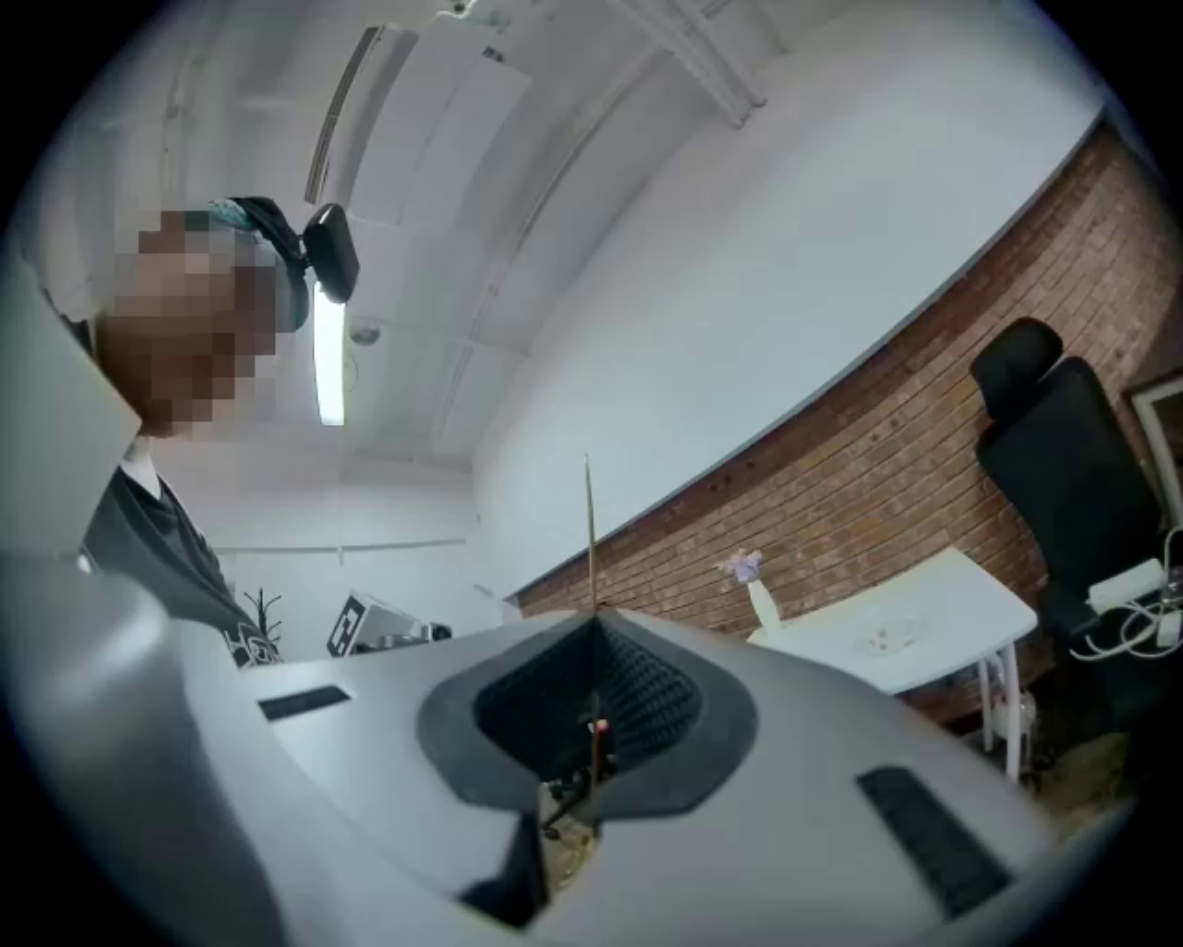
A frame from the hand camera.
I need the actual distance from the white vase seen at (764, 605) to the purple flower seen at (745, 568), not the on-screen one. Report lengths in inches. About 6.6in.
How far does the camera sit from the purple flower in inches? About 36.0in.
